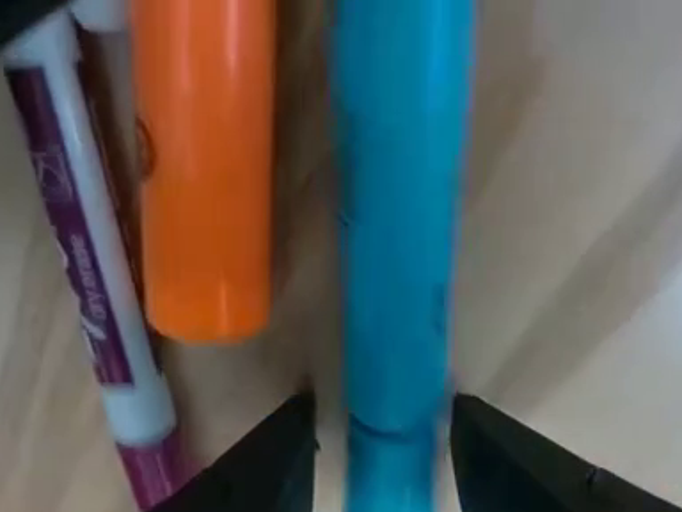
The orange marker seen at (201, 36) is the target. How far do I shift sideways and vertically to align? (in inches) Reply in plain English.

Needs 1.0 inches left and 2.5 inches up to point at the orange marker seen at (201, 36).

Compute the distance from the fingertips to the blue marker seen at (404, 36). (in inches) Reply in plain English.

I'd put it at 2.6 inches.

